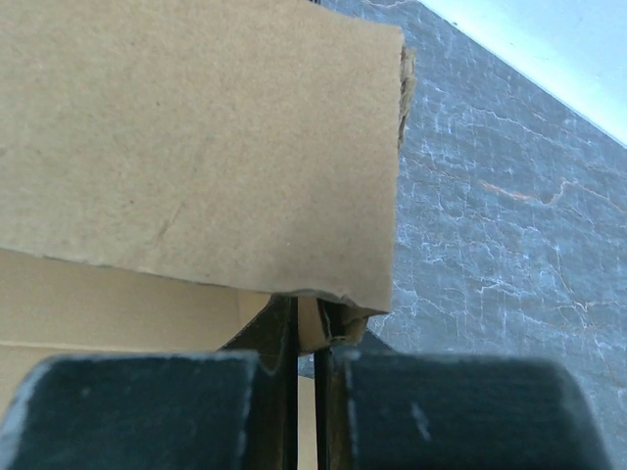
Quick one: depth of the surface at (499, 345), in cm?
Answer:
Roughly 27.8 centimeters.
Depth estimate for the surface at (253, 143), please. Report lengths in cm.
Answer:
Roughly 6.6 centimeters.
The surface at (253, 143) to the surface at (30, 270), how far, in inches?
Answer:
Roughly 7.6 inches.
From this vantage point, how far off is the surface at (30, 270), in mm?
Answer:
Roughly 198 millimeters.
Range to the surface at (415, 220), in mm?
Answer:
Roughly 292 millimeters.
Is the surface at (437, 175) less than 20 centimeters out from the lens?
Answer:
No.
